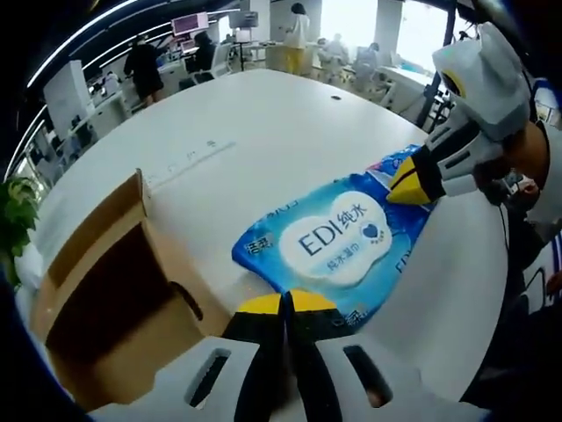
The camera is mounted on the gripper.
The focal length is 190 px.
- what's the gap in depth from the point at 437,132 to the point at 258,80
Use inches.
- ~17.9 inches
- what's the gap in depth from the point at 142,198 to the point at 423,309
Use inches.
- ~1.2 inches
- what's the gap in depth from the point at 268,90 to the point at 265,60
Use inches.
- ~103.8 inches
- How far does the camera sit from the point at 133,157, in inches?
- ~12.2 inches
